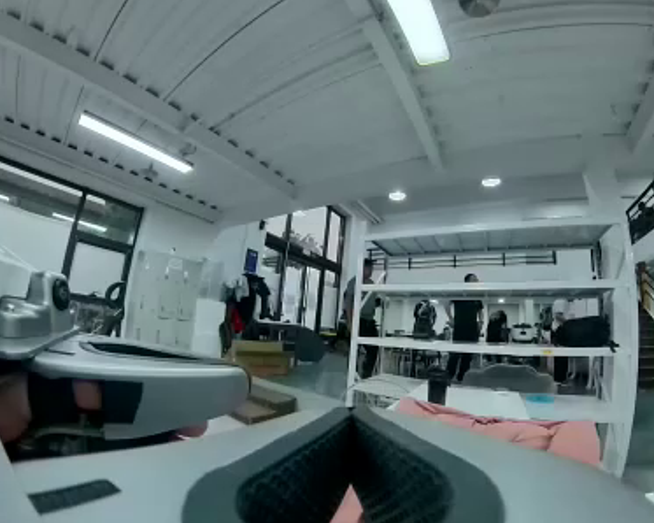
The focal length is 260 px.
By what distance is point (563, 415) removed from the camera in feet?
3.805

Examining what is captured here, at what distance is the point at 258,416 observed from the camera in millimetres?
2491

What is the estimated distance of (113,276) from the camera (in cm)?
345.6

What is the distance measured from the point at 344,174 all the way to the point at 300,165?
21.54 inches

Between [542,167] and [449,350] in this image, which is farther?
[542,167]

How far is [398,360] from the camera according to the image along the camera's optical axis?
3712 mm

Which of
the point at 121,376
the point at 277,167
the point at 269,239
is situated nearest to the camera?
the point at 121,376

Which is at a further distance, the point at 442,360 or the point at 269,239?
the point at 269,239

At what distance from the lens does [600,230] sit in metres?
1.344

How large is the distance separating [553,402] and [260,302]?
4445 mm

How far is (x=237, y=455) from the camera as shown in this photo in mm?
64

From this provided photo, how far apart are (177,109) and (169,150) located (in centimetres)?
81.9

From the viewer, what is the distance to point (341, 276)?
22.043 ft

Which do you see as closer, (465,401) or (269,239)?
(465,401)

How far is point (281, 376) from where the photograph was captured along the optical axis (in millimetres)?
3626

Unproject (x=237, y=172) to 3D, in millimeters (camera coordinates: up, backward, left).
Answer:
(1176, -3425, 1195)

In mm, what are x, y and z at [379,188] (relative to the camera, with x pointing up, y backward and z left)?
(852, -3006, -601)

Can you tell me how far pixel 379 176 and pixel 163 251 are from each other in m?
3.140

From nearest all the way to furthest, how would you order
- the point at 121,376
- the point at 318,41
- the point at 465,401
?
the point at 121,376 → the point at 465,401 → the point at 318,41

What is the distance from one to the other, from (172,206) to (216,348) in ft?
7.703

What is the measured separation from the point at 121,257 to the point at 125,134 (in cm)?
233.2

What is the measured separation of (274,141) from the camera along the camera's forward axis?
8.915ft

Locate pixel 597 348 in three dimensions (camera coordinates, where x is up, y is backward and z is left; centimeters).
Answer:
(-51.6, -110.2, -164.1)
